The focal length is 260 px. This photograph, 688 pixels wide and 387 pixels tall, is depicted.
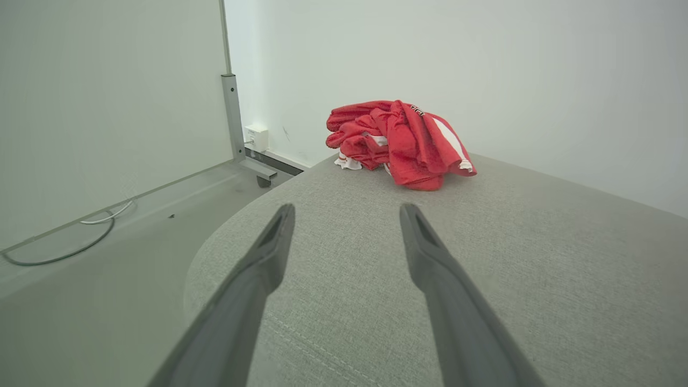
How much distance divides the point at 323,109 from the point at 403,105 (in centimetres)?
60.6

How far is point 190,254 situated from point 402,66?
0.80m

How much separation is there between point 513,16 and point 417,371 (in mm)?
716

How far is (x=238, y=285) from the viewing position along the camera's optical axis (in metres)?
0.07

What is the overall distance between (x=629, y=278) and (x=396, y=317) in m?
0.24

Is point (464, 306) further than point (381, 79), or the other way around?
point (381, 79)

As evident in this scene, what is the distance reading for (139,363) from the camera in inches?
19.00

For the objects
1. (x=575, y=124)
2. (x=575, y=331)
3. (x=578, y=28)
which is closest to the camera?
(x=575, y=331)

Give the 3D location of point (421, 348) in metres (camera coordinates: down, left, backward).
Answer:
(0.115, -0.061, -0.208)

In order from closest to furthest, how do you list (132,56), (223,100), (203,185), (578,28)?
(578,28) → (132,56) → (223,100) → (203,185)

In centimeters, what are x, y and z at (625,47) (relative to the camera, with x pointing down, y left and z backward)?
(-31.0, -54.7, -47.2)

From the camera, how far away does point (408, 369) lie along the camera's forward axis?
0.648 feet

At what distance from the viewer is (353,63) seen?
0.78m

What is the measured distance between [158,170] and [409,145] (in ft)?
2.71

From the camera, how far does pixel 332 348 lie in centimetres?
20.9

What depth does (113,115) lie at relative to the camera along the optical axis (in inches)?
26.04

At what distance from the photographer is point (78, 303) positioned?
0.58 meters

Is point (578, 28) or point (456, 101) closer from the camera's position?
point (578, 28)

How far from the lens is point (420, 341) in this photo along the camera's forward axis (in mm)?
211

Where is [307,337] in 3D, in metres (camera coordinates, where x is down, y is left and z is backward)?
(0.110, 0.031, -0.216)

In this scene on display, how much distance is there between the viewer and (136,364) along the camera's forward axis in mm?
482

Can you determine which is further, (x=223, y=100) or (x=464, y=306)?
(x=223, y=100)

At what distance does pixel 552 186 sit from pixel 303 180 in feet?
1.28
